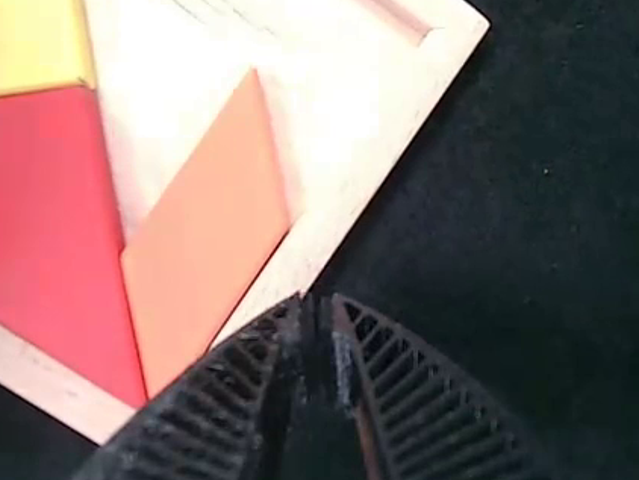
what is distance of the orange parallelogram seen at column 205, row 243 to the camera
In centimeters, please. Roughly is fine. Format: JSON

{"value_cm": 16}

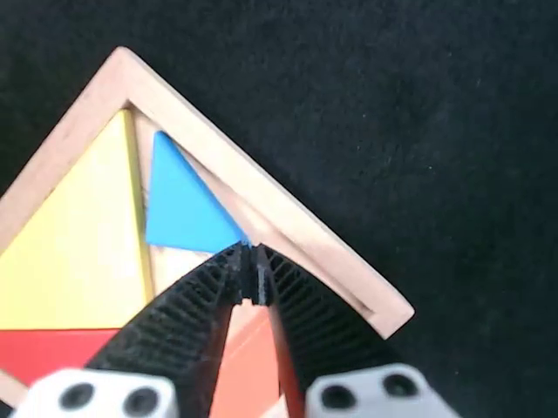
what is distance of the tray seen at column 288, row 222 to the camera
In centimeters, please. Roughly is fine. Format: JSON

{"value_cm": 13}

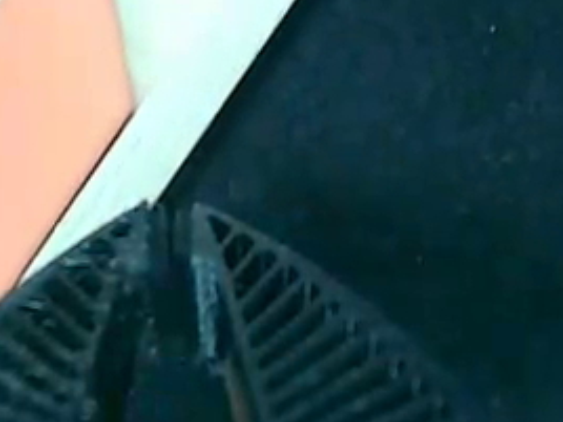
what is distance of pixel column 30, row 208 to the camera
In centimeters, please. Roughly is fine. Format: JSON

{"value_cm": 15}

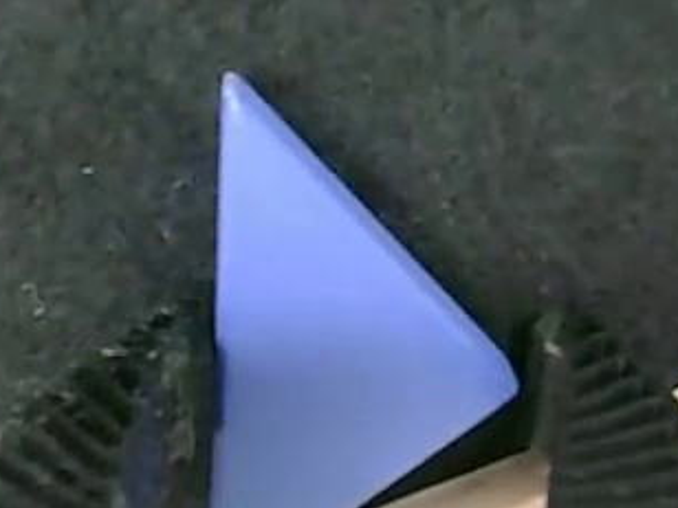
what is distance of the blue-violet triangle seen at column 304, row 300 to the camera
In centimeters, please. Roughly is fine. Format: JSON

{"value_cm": 12}

